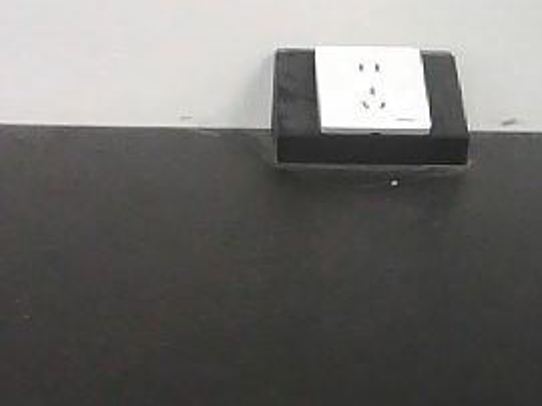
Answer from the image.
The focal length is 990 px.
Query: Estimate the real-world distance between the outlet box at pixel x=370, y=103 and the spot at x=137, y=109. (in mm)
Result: My estimate is 196 mm.
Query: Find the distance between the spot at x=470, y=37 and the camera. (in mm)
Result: About 813 mm from the camera.
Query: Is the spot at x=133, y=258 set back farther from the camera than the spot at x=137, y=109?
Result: no
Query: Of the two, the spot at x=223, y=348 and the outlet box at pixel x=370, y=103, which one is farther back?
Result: That's the outlet box at pixel x=370, y=103.
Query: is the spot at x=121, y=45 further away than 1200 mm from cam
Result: no
